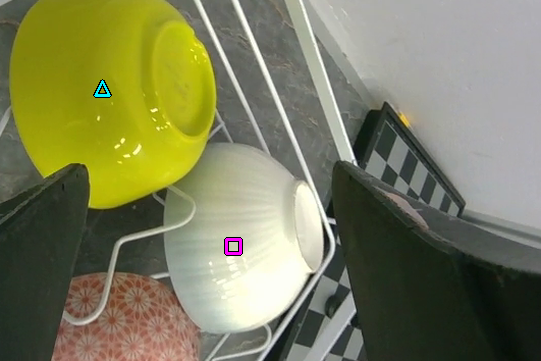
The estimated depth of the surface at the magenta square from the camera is 0.230 meters.
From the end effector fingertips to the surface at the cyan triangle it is 0.060 meters.
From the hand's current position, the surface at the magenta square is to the right.
